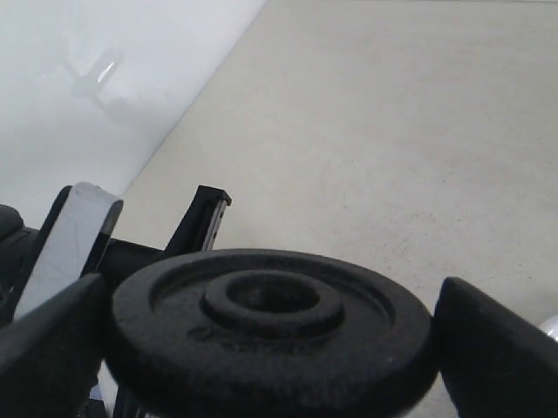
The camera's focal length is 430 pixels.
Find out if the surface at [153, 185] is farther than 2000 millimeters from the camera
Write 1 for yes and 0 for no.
0
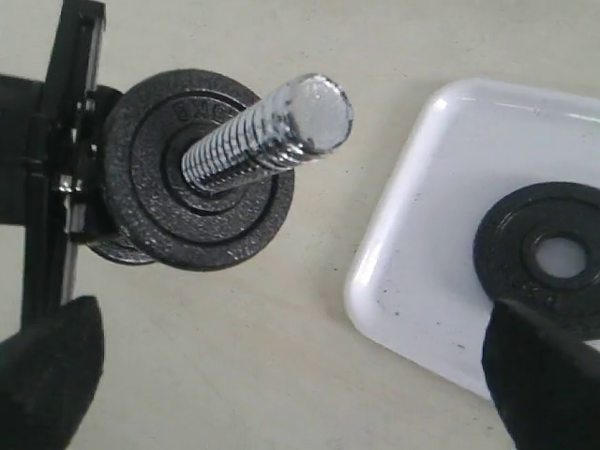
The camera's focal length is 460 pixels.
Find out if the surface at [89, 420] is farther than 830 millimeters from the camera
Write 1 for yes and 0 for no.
0
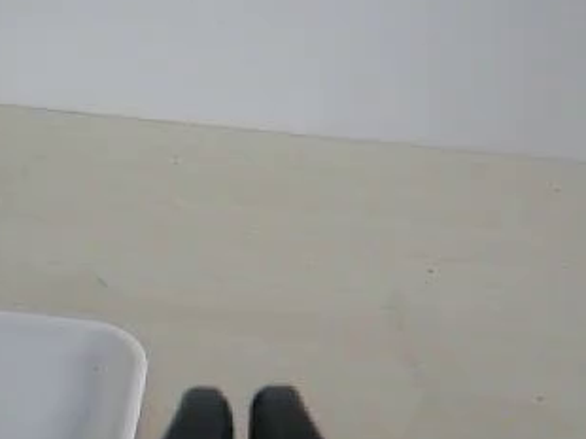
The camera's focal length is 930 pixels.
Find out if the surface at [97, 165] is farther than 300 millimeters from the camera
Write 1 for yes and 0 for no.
1
